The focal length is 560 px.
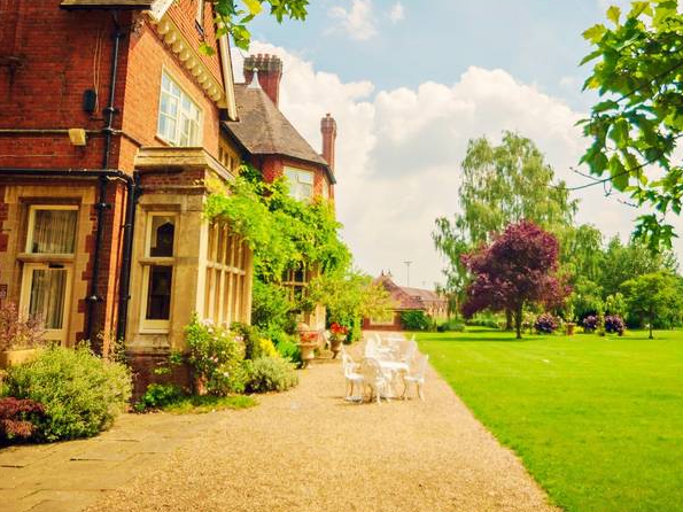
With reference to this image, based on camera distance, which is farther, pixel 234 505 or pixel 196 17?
pixel 196 17

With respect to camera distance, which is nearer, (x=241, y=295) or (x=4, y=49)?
(x=4, y=49)

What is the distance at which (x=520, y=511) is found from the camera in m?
5.20

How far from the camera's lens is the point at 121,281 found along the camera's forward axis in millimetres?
10843

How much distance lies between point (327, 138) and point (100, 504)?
24.4m

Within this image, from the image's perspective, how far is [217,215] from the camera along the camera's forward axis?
11.1 m

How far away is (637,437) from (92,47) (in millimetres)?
11459

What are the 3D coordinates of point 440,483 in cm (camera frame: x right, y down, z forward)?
(107, 241, 609)

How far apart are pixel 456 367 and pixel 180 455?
11580 millimetres

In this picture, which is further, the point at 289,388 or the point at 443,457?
the point at 289,388

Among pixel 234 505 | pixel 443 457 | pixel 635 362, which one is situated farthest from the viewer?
pixel 635 362

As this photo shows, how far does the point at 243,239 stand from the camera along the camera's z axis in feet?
41.2

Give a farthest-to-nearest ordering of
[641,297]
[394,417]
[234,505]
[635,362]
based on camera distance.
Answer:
[641,297] > [635,362] > [394,417] > [234,505]

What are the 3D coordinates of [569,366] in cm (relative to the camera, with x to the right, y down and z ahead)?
(714, 344, 1708)

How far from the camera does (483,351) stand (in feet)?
75.9

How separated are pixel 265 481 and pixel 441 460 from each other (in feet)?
7.06

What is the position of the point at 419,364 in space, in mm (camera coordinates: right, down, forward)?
(2021, 2725, 14305)

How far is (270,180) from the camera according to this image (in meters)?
22.9

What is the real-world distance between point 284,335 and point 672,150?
1499cm

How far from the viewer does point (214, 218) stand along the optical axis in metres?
11.4

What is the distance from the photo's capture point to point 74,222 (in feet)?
35.8

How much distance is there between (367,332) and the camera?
4339 cm

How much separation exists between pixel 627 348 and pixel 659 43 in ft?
79.4
